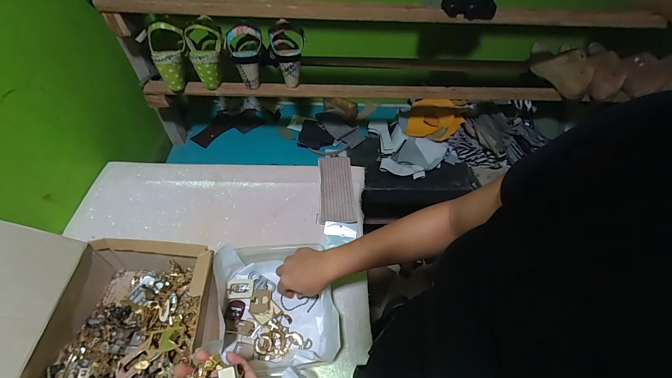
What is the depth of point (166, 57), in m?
0.65
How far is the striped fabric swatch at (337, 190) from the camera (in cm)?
68.9
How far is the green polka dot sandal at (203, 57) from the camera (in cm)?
69.4
